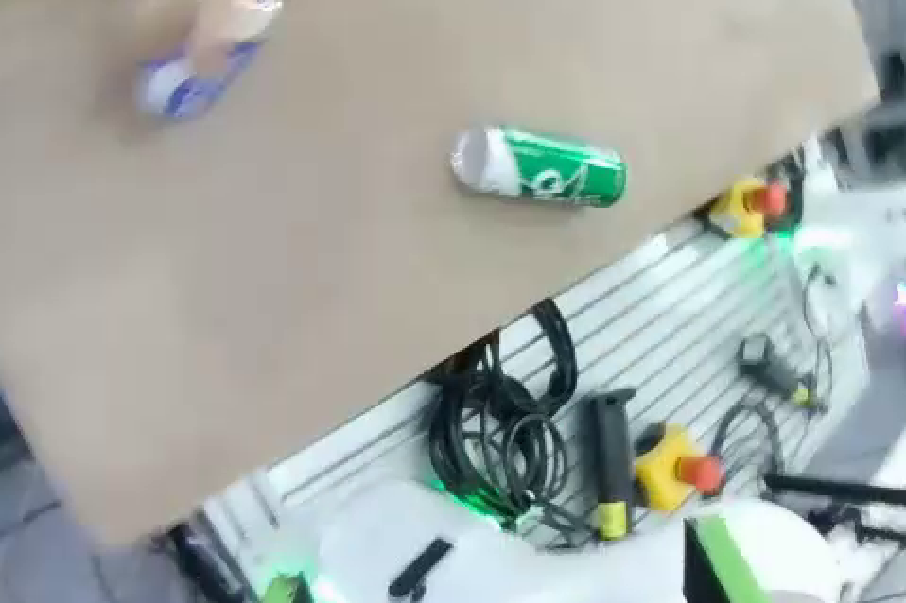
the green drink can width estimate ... 0.05 metres.
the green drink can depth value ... 0.45 metres.
